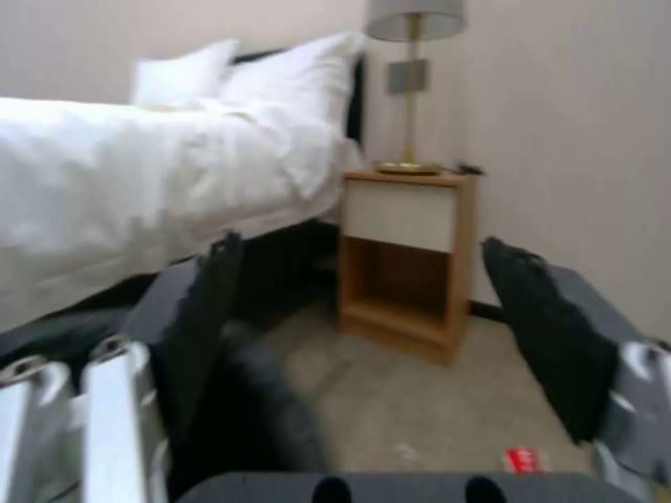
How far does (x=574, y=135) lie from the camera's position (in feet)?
3.80

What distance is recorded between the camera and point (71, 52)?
7.030ft

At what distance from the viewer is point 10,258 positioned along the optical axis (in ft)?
1.45

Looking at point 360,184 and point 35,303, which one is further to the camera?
point 360,184

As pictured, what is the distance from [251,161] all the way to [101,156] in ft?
1.17

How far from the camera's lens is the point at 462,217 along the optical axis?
106.6cm

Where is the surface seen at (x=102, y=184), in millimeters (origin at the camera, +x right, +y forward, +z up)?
(-376, 542, 80)

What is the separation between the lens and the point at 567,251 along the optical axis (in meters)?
1.20

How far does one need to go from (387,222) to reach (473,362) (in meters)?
0.43

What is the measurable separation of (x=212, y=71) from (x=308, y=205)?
40.22 inches

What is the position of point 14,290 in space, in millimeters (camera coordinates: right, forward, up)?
(-431, 452, -39)

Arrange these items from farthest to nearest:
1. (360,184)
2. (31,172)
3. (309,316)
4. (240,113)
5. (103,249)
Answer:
(309,316) > (360,184) > (240,113) > (103,249) > (31,172)

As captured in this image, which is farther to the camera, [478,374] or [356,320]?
[356,320]

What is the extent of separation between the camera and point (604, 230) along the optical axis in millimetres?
1144

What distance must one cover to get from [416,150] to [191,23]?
1.42 metres

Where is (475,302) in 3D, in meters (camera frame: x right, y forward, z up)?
(0.553, 1.359, -0.154)

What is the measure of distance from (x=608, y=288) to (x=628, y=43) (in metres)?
0.59

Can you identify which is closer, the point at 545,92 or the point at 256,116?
the point at 256,116

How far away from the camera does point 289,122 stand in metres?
0.98

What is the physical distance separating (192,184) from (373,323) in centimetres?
71.0

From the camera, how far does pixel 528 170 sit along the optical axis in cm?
124.1

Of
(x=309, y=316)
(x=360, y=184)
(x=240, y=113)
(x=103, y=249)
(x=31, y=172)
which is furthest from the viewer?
(x=309, y=316)

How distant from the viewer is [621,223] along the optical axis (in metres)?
1.12
